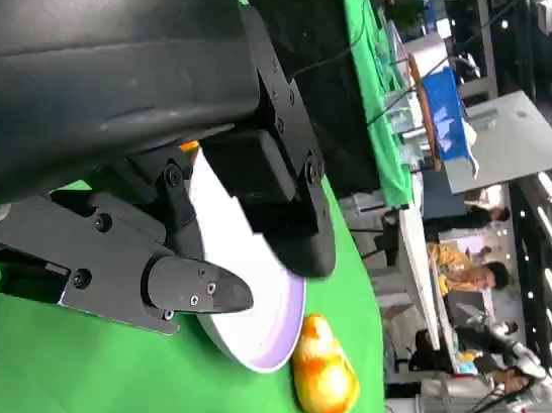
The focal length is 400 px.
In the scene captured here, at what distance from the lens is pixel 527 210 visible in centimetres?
498.2

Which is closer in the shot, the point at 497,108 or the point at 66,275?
the point at 66,275

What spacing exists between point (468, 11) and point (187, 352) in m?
5.998

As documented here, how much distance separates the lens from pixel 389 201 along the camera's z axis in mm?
1084

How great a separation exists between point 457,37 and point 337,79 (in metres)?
5.191

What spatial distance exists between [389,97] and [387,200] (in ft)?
0.902

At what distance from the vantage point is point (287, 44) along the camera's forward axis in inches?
35.41

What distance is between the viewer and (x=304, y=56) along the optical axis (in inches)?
35.70

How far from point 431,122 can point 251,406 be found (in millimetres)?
952

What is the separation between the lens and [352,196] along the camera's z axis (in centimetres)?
111.1

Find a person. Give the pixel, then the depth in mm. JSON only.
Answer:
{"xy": [459, 271], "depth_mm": 2731}

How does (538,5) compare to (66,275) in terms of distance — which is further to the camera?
(538,5)

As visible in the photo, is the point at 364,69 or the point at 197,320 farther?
the point at 364,69

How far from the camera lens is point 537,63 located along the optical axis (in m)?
5.156

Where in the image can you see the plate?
(253, 312)

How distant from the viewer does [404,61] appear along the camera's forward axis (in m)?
1.272

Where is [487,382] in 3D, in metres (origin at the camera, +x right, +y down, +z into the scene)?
(1.311, 1.094, 2.427)

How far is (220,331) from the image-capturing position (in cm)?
24.8

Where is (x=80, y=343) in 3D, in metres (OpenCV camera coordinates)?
(-0.091, 0.064, 0.180)
